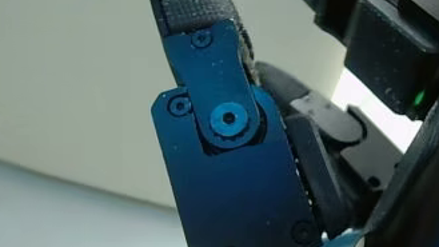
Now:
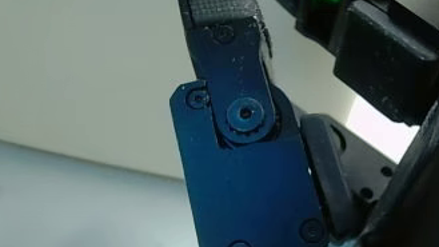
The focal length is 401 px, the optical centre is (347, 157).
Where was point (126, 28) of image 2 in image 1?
[127, 69]
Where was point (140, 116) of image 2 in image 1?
[130, 144]
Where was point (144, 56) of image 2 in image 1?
[139, 93]
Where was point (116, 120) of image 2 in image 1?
[108, 146]
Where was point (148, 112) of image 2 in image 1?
[137, 141]
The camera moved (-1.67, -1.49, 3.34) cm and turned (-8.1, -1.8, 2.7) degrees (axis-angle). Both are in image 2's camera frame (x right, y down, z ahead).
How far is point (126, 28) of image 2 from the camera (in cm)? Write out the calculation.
In image 1: (127, 69)
Lens distortion: small
Without the rotation = (127, 69) rotated by (8.1, 1.8, -2.7) degrees = (129, 20)
Disparity in y = 20 - 28 = -8 px, too small to triangulate
Estimated depth ≈ 17.9 cm
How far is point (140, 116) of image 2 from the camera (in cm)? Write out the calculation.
In image 1: (130, 144)
Lens distortion: small
Without the rotation = (130, 144) rotated by (8.1, 1.8, -2.7) degrees = (142, 97)
Disparity in y = 97 - 116 = -19 px
Pixels from centre = 97 - 157 = -60 px
Depth = (focal length · move down - pixels from centre · move ahead) / disparity = (401 · (-1.49) - (-60) · 3.34) / (-19) = (-597.49 - (-200.4)) / (-19) = -397.09 / (-19) = 20.9 cm
